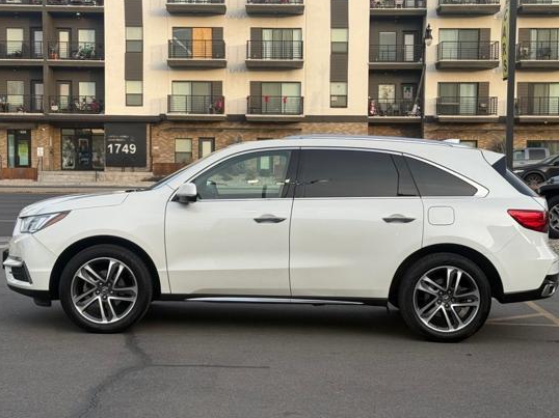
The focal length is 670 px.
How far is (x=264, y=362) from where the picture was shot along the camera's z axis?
17.3 feet

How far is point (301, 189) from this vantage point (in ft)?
19.2

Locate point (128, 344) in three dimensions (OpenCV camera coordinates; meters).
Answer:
(-1.29, 1.16, 5.70)

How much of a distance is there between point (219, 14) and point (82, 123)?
1195 centimetres

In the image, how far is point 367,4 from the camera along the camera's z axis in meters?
43.6

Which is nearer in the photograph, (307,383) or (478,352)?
(307,383)

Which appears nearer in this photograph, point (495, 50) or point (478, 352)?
point (478, 352)

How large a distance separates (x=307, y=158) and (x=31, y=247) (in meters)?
2.56

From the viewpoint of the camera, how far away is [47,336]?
597 cm

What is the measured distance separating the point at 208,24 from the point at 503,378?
41759 mm

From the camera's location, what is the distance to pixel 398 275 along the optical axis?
5.80 m

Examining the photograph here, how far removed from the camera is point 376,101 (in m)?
45.3

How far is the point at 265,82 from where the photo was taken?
44.2 metres

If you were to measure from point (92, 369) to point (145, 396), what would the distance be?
0.75 m

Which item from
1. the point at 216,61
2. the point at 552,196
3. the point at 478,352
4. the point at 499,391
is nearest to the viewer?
the point at 499,391

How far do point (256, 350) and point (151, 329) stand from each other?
118 cm

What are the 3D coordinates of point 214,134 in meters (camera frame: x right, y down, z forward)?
(-4.35, -5.01, 44.54)

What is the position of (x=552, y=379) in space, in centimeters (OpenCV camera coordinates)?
(203, 127, 497)

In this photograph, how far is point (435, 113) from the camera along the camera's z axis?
145 feet

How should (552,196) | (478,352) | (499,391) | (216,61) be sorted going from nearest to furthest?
(499,391)
(478,352)
(552,196)
(216,61)

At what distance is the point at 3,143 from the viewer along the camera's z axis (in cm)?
4499

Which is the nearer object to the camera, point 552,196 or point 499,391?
point 499,391

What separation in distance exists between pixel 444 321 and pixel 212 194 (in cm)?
231
